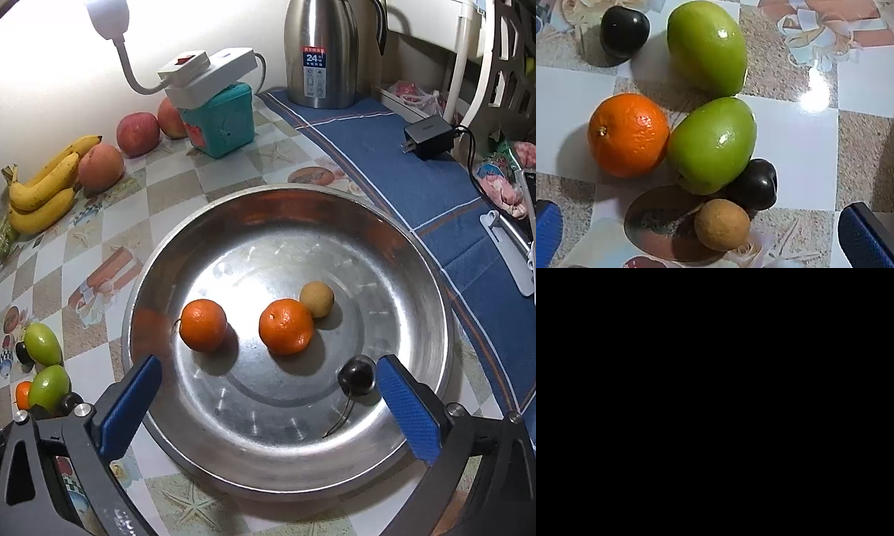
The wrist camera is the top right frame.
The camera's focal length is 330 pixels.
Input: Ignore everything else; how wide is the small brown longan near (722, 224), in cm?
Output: 2.7
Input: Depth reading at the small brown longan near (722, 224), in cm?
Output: 14.7
